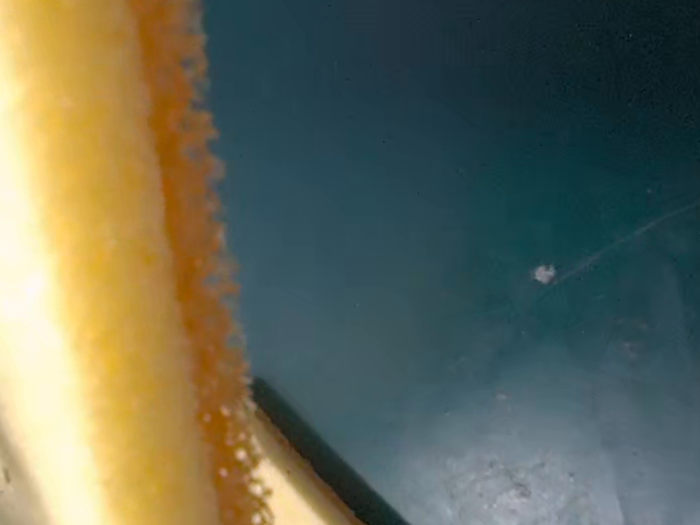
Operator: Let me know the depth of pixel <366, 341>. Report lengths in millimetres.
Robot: The camera is 260 mm from pixel <366, 341>.
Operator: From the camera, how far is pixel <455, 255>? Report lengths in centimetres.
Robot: Close to 23.7 cm.
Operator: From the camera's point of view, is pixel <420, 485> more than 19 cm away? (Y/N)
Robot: Y
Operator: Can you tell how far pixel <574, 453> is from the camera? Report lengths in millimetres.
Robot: 212 mm, roughly.
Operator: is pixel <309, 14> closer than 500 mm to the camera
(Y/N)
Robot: Y
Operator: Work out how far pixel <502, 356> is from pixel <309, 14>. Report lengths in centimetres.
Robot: The distance is about 14.4 cm.
